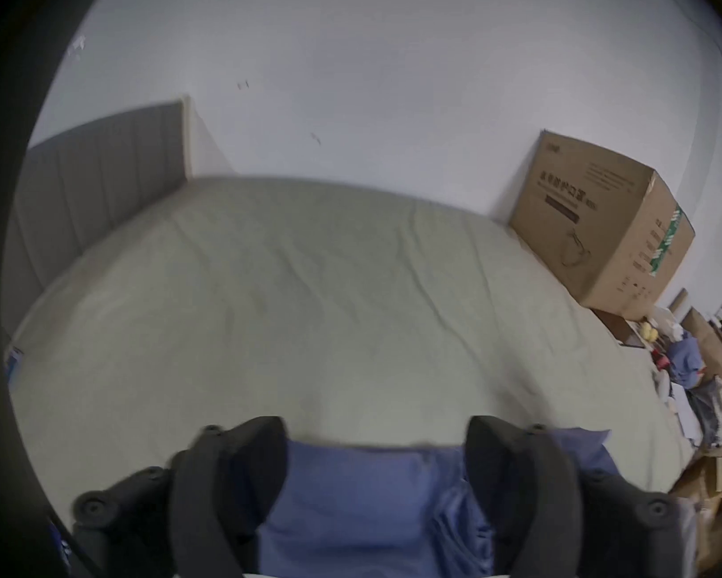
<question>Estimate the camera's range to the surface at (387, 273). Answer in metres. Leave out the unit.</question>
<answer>0.496</answer>
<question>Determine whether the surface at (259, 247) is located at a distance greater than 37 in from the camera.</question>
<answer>No</answer>
